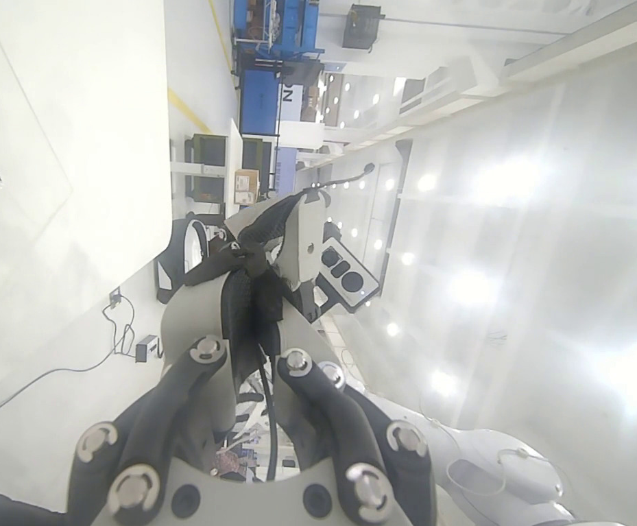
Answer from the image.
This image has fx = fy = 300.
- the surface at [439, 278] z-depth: 5455 millimetres
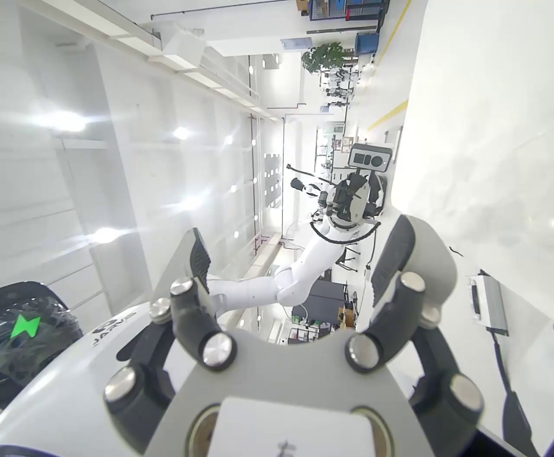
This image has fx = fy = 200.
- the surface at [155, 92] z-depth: 4228 millimetres
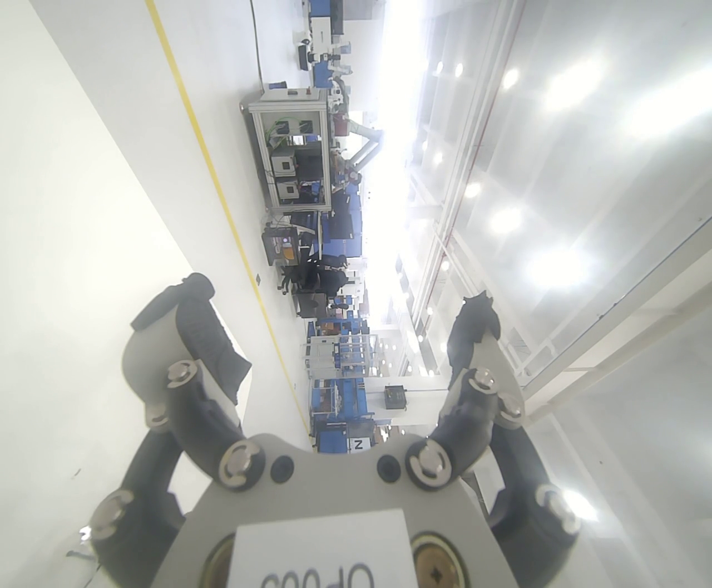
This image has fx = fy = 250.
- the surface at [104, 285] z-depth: 359 millimetres
